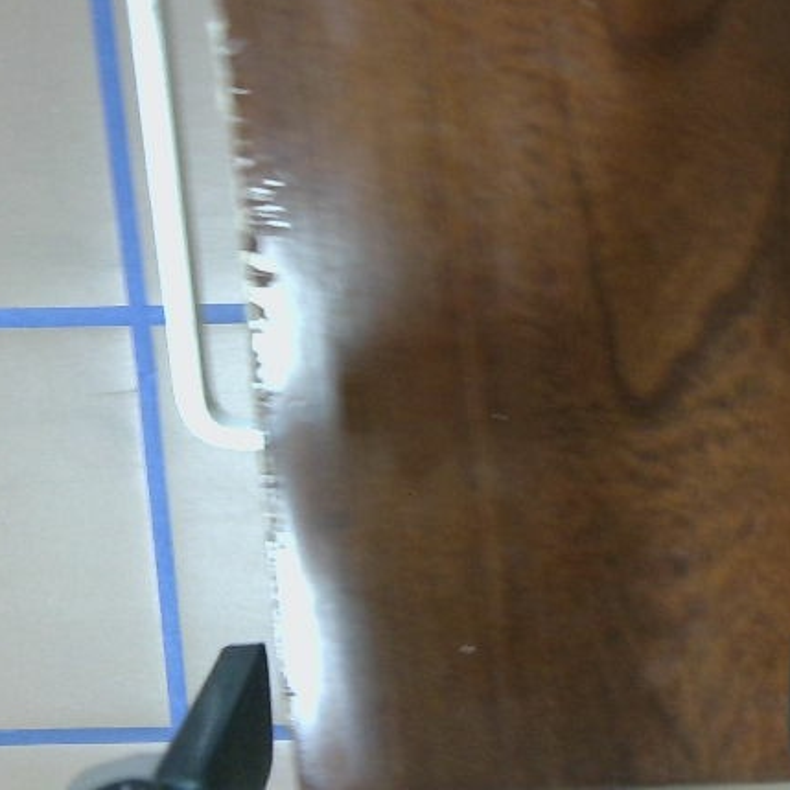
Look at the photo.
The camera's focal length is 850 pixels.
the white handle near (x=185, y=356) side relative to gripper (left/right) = Left.
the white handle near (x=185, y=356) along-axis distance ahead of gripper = 27.5 cm.
